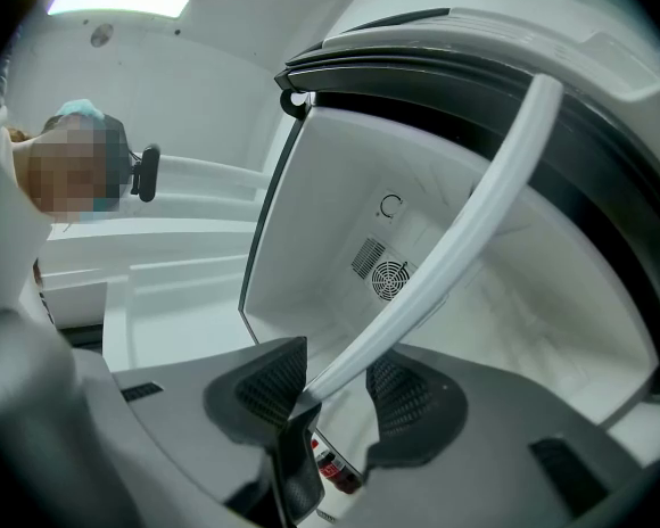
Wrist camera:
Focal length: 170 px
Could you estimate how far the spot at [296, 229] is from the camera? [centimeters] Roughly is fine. Approx. 28 cm.
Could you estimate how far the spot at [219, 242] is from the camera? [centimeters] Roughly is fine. Approx. 99 cm.
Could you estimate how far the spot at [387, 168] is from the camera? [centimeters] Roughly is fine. Approx. 24 cm.
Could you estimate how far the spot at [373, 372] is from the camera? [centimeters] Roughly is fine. Approx. 8 cm.
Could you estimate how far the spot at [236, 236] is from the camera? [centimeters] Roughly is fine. Approx. 105 cm.
